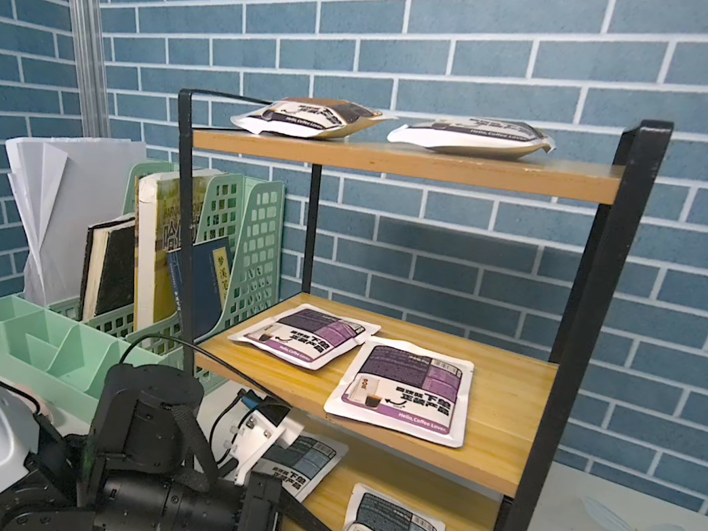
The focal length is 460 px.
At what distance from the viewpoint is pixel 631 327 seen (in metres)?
0.577

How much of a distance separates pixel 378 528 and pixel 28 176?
635 millimetres

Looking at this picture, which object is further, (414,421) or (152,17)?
(152,17)

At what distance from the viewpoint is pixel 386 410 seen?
13.13 inches

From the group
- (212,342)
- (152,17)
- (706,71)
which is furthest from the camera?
(152,17)

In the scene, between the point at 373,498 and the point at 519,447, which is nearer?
the point at 519,447

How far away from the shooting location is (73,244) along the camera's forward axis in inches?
26.64

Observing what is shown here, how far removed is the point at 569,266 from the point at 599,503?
267mm

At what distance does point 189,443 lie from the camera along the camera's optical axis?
0.333 metres

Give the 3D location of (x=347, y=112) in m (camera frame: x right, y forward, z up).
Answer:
(-0.008, 0.386, 0.111)

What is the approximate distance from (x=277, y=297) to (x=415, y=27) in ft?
1.387

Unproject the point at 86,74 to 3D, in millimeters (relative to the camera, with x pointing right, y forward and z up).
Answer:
(-488, 824, 319)

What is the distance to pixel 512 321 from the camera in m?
0.643

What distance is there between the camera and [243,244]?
67.7 cm

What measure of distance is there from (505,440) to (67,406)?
0.546 m

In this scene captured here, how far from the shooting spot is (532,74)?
0.587 m

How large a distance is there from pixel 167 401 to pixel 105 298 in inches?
15.55

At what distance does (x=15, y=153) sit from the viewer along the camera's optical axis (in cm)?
61.8

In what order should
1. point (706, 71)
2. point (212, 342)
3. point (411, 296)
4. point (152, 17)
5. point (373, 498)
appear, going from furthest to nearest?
point (152, 17) → point (411, 296) → point (706, 71) → point (373, 498) → point (212, 342)

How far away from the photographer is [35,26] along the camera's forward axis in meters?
0.748

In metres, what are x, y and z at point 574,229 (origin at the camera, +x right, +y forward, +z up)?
(0.258, 0.593, 0.035)

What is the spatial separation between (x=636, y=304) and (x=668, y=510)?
0.232 m

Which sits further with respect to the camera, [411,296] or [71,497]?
[411,296]
